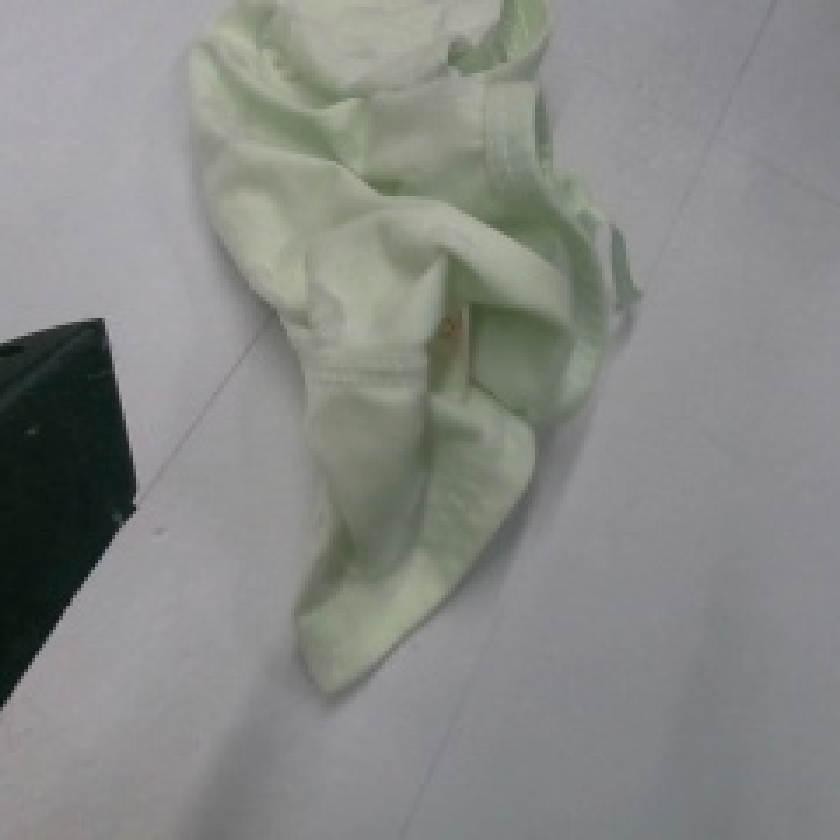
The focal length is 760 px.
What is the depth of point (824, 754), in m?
0.195
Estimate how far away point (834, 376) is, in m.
0.241
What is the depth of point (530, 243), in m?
0.167
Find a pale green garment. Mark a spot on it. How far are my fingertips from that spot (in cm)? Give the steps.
Where the fingertips would meet: pixel (485, 387), depth ≈ 10.8 cm
Pale green garment: pixel (407, 229), depth ≈ 15.8 cm
Forward = object depth - fingertip depth = 15.8 - 10.8 = 5.0 cm
Right of the fingertips ≈ -1.4 cm
Down from the fingertips ≈ -3.5 cm
Straight-line distance = √(forward² + right² + down²) = √(5.0² + (-1.4)² + (-3.5)²) = 6.3 cm
